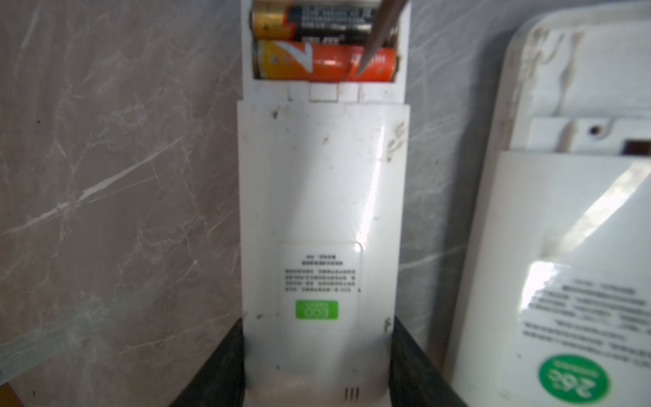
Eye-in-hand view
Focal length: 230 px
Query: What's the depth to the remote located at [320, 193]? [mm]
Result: around 75 millimeters
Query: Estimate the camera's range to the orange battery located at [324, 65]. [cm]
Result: around 7.0 centimeters
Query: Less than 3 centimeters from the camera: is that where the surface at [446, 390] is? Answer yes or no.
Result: no
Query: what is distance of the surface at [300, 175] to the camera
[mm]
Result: around 75 millimeters
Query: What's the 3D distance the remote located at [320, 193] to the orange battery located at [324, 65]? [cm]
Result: around 3.7 centimeters
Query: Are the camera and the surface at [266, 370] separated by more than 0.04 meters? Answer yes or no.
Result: yes
